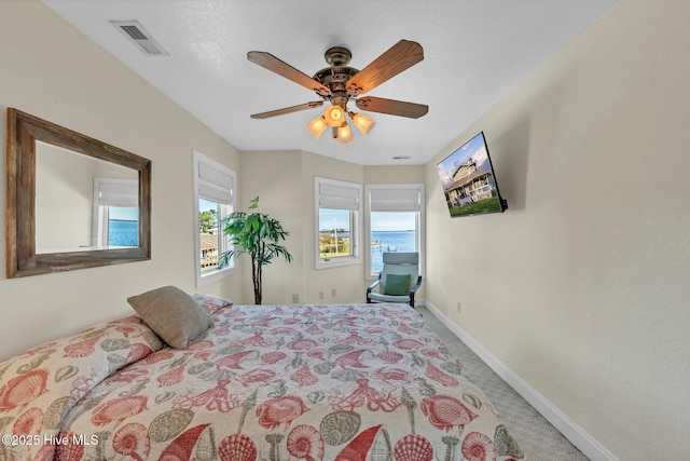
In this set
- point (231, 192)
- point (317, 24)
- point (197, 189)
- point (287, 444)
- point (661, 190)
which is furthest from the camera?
point (231, 192)

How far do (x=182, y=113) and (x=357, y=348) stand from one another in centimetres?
263

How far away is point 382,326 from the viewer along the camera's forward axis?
2.03 metres

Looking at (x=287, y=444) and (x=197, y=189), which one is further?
(x=197, y=189)

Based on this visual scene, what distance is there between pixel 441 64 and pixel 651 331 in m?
1.95

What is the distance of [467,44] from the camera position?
182 cm

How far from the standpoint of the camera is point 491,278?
2875 mm

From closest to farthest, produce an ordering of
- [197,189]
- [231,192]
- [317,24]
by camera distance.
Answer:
[317,24]
[197,189]
[231,192]

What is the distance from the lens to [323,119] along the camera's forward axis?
2.05 m

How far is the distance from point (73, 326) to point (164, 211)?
42.7 inches

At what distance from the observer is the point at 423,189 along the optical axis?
5.04 metres

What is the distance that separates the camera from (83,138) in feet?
5.51

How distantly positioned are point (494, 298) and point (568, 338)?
932mm

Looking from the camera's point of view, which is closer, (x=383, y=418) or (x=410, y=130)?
(x=383, y=418)

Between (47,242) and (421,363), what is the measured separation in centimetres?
202

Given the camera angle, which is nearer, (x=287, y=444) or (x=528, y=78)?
(x=287, y=444)

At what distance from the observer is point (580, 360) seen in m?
1.78

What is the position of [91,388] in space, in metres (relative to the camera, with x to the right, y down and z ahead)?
(-1.07, 0.66, 1.21)

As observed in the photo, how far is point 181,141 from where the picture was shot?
107 inches

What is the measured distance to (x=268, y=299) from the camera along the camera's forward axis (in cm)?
416

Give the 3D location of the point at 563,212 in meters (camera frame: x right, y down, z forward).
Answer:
(1.46, -0.12, 1.93)

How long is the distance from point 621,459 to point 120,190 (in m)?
3.36

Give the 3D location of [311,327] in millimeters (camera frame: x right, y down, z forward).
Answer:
(-241, 689, 2047)
